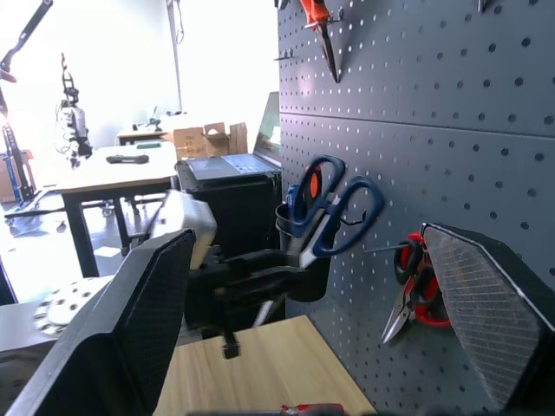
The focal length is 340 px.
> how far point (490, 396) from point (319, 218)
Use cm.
22.7
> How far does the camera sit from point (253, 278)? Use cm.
27.1
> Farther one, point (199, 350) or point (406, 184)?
point (199, 350)
